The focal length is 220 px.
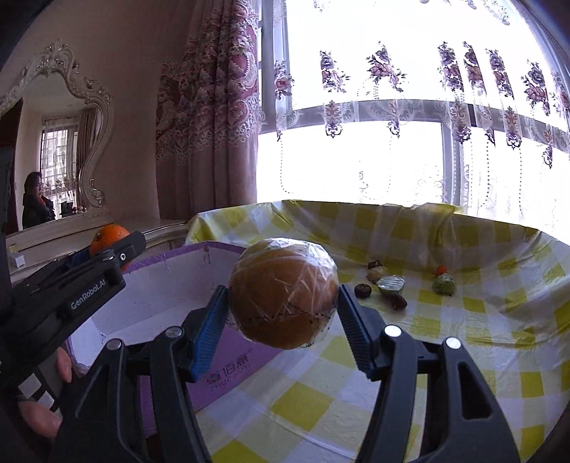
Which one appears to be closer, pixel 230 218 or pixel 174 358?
pixel 174 358

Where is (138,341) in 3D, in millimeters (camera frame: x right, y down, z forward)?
(-255, 186, 290)

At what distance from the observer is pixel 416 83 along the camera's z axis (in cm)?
49.9

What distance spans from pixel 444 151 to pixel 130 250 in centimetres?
80.2

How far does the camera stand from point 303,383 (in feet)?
0.775

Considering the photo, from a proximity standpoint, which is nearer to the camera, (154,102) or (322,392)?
(322,392)

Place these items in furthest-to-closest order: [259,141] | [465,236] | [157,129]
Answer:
[157,129] > [259,141] > [465,236]

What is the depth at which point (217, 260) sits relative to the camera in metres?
0.448

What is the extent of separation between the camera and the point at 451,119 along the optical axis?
444 millimetres

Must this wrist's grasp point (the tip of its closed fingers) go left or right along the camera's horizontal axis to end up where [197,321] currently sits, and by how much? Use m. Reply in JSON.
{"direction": "left", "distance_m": 0.038}

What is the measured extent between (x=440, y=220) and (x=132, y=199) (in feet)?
3.952

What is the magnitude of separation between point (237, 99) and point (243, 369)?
0.662 m

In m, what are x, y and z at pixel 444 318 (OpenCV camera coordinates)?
(0.301, 0.158, 0.309)

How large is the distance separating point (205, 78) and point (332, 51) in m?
0.452

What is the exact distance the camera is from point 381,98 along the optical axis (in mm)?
529

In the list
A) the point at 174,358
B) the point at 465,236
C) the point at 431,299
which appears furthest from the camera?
the point at 465,236

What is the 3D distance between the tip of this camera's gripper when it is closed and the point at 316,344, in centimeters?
22.8

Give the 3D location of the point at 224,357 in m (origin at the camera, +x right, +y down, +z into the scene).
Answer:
(-0.063, 0.131, 0.203)

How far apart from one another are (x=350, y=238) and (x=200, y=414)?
0.552 metres

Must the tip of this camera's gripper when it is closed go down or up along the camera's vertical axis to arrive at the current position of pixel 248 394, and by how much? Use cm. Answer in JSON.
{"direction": "down", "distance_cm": 16.2}

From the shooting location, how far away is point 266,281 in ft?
0.323

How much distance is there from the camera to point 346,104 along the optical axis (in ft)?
1.977

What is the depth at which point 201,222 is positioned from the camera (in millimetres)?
458

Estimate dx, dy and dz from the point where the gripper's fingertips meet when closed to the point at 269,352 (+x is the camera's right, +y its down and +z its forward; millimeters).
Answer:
(-21, 123, 140)

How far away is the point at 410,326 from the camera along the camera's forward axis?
31.5cm

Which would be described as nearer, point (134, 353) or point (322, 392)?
point (134, 353)
